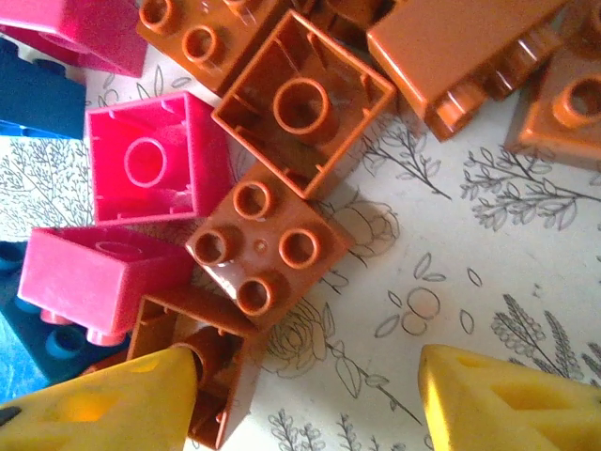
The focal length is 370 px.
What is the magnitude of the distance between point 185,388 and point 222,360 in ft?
0.050

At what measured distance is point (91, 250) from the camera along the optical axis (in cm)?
9.0

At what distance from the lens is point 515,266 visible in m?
0.094

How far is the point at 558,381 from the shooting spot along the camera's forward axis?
70 mm

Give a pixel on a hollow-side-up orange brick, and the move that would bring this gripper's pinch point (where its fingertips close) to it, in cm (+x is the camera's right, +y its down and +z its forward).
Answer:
(302, 103), offset (-0.1, -6.6, -0.2)

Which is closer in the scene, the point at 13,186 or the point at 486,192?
the point at 486,192

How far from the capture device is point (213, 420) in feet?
0.315

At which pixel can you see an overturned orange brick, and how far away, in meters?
[212, 319], 0.092 meters

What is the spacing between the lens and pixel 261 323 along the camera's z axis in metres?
0.092

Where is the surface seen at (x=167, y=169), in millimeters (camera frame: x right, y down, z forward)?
(-35, -15, 95)

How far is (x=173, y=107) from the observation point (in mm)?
94

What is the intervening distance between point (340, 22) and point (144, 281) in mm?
84

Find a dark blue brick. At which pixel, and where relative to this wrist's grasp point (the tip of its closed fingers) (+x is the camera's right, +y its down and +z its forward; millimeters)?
(38, 94), offset (-82, -76, 17)

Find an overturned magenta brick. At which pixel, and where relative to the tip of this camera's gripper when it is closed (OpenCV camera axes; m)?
(154, 160), offset (-0.043, -0.054, 0.009)

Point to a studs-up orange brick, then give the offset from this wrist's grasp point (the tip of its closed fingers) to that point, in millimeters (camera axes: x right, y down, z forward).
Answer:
(268, 246), offset (-10, -30, -4)

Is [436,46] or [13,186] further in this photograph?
[13,186]

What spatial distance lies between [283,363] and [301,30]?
0.091 metres

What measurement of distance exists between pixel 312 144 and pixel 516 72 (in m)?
0.048

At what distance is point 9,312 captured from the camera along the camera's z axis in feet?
0.322

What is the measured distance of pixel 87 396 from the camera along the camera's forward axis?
0.071m

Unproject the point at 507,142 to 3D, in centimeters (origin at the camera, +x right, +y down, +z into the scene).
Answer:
(5.2, -2.1, 9.2)
